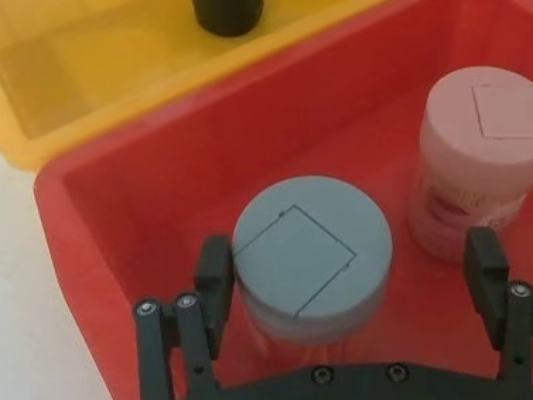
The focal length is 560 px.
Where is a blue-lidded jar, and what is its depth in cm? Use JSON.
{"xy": [306, 252], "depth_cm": 17.0}
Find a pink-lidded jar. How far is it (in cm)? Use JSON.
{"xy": [485, 154], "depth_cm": 19.8}
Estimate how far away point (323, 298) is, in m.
0.160
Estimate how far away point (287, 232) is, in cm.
17.4
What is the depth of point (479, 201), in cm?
21.3
